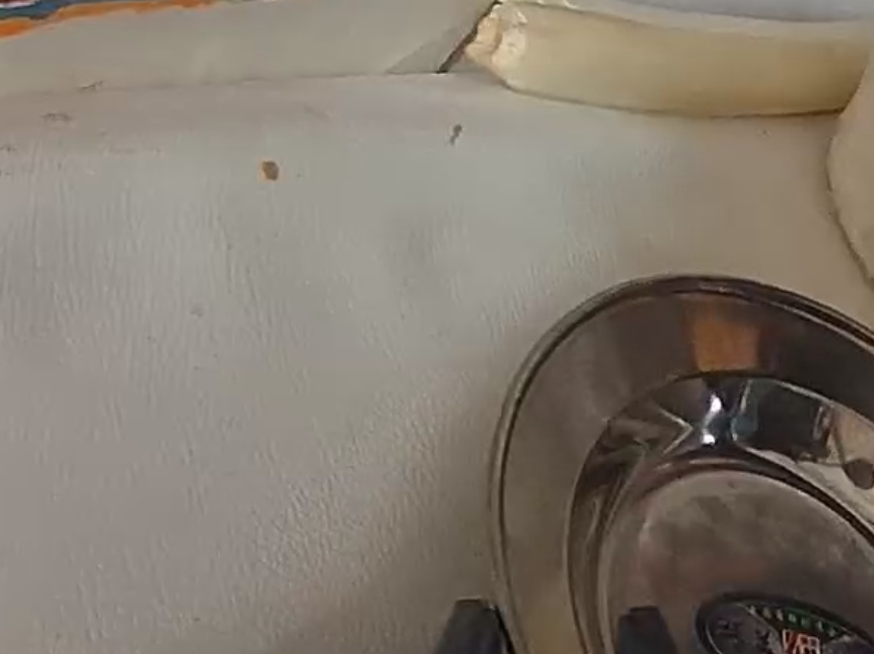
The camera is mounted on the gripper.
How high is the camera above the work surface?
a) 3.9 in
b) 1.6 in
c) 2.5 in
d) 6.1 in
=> d
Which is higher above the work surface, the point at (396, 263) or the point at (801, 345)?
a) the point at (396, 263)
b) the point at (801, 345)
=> b
